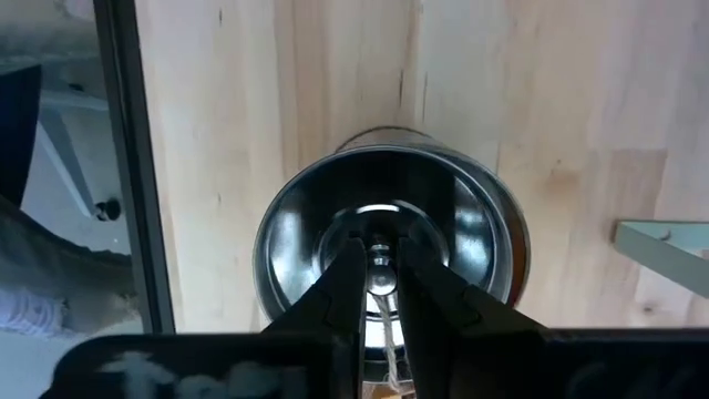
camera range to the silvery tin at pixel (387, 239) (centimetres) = 11.5
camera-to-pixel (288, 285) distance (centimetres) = 12.6
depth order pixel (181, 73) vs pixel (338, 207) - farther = pixel (181, 73)
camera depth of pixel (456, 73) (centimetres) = 18.1
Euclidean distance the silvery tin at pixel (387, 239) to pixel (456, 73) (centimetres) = 10.9
